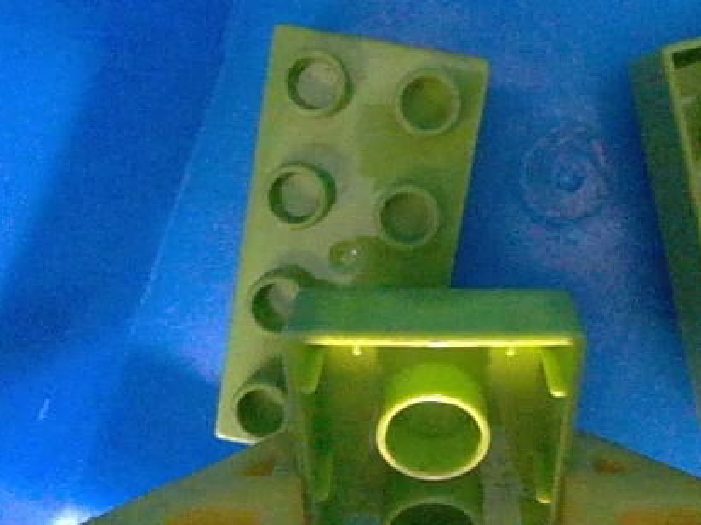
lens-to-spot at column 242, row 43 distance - 11.0 cm
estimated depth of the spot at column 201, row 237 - 11.8 cm
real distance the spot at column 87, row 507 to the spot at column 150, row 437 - 1.7 cm
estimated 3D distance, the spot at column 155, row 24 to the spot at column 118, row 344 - 5.5 cm
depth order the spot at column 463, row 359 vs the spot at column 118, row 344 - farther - The spot at column 118, row 344
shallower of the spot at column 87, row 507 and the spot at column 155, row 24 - The spot at column 155, row 24
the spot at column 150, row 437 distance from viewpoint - 12.7 cm
